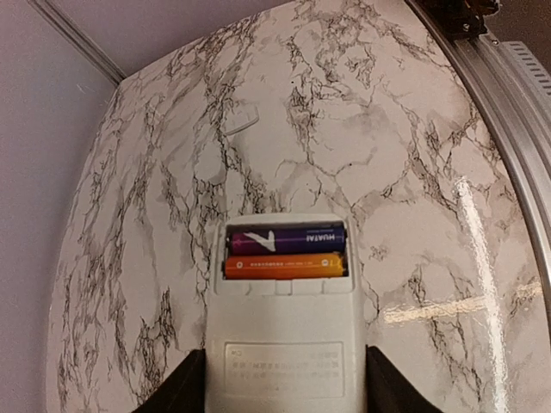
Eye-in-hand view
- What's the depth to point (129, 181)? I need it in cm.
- ~43.3cm.
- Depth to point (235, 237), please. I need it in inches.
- ~4.3in.
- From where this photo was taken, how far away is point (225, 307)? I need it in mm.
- ~94mm.
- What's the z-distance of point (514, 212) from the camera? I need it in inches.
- ~8.2in.
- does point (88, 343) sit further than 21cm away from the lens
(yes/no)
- Yes.
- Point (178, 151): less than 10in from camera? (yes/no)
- No.
